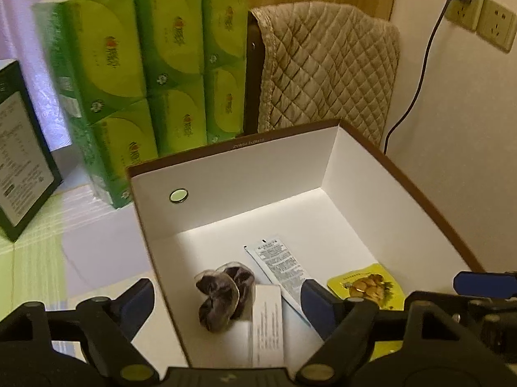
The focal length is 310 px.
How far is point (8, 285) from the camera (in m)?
0.302
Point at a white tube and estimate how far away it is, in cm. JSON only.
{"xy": [279, 264], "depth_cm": 33.0}
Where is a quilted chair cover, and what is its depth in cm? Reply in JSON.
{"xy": [327, 68], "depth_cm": 52.0}
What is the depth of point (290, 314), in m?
0.299
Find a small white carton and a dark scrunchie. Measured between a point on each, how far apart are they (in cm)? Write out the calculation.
Small white carton: at (268, 328), depth ≈ 25.2 cm
Dark scrunchie: at (221, 295), depth ≈ 27.0 cm
Offset in the image plane ≈ 4.8 cm
Depth offset = 27.0 - 25.2 = 1.8 cm
Total distance = sqrt(offset in the image plane^2 + depth offset^2) = sqrt(4.8^2 + 1.8^2) = 5.1 cm
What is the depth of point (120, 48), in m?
0.261
